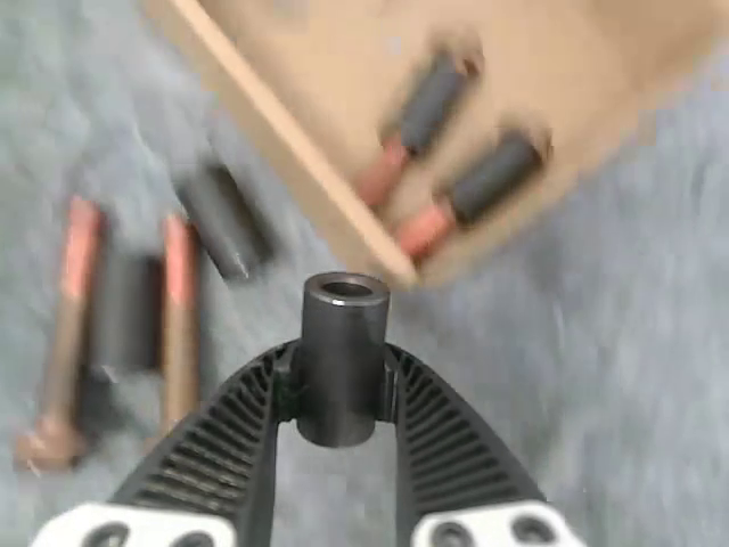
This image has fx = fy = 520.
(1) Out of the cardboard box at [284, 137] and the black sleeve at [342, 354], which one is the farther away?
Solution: cardboard box
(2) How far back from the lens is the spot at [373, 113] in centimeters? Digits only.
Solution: 18.9
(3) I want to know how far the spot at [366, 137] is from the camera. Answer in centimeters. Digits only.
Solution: 18.7
